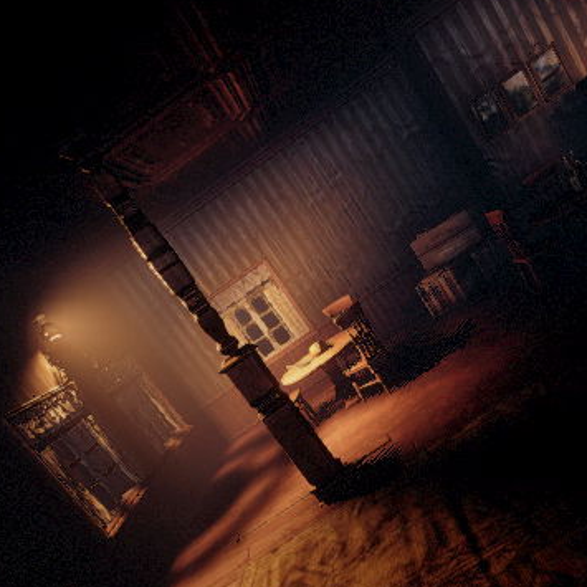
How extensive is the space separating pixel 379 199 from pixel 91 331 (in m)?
5.28

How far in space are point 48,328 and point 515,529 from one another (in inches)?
259

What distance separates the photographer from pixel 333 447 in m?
6.22

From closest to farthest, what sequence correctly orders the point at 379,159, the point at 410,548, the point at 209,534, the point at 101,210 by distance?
1. the point at 410,548
2. the point at 209,534
3. the point at 101,210
4. the point at 379,159

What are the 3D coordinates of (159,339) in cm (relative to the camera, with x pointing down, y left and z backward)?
(91, 244, -1009)

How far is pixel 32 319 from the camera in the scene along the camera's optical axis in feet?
24.0

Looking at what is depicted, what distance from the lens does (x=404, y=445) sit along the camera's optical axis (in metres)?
4.98

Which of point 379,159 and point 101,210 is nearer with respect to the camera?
point 101,210

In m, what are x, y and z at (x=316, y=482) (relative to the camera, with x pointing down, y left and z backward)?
(1.83, -0.23, -4.93)

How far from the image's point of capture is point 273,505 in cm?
574

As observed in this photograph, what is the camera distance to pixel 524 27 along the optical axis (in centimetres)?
809

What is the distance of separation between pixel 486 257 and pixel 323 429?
3.86m

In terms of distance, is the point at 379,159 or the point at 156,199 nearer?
the point at 156,199

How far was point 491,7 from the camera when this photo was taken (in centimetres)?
810

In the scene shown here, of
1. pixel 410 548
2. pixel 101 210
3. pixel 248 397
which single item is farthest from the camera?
pixel 101 210

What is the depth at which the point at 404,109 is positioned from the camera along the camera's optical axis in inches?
375

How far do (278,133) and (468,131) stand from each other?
312 centimetres

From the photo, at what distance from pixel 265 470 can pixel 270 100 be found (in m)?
4.94

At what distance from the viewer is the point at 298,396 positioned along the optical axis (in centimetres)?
741

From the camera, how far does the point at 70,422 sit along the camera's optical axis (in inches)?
251

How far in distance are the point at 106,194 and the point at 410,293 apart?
20.3 ft

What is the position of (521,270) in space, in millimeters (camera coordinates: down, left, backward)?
(-291, -2972, -6713)

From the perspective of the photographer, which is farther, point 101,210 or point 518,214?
point 518,214
